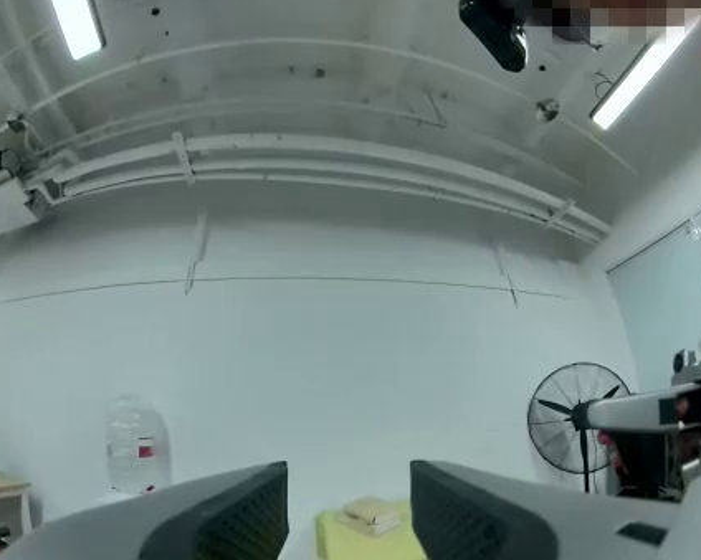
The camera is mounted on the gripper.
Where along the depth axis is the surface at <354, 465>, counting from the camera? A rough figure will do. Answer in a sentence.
From the lens, the surface at <354, 465> is about 114 cm away.

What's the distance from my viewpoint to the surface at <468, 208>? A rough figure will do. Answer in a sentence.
The distance from the camera to the surface at <468, 208> is 257 cm.

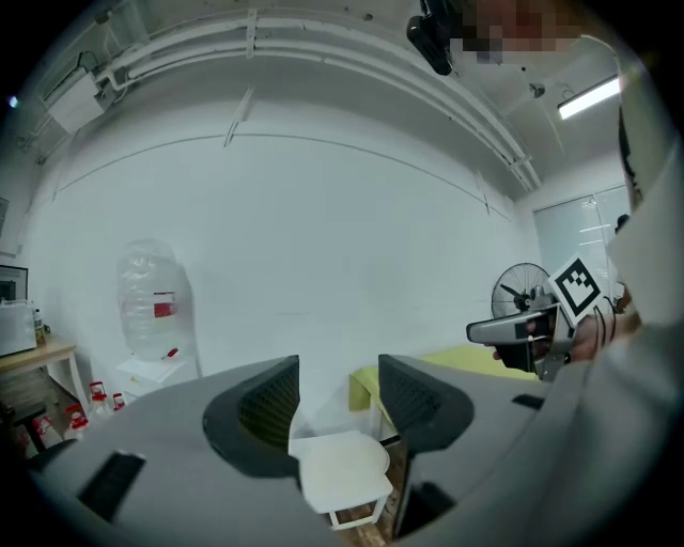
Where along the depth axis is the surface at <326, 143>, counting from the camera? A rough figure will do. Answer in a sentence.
From the lens, the surface at <326, 143> is about 95 cm away.

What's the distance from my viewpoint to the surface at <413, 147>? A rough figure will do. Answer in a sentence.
The distance from the camera to the surface at <413, 147> is 121 cm.

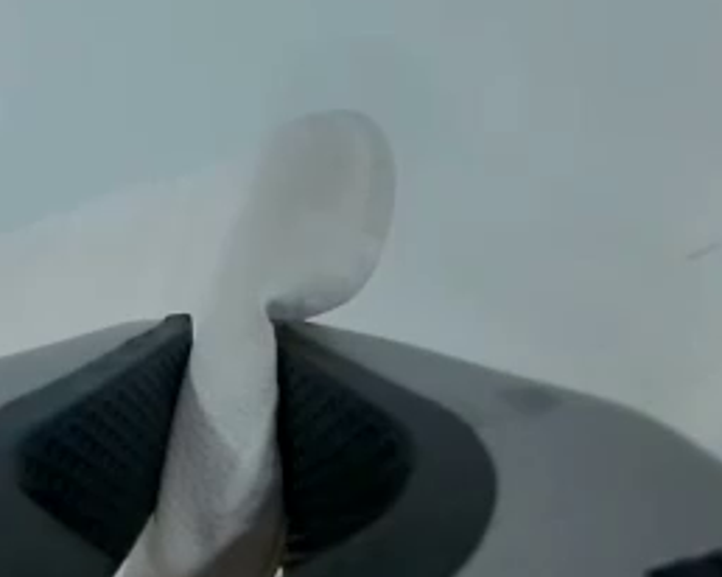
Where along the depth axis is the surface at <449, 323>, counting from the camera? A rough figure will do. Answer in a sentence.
From the lens, the surface at <449, 323> is about 60 cm away.

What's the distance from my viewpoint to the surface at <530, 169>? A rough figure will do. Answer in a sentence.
The distance from the camera to the surface at <530, 169> is 58 cm.

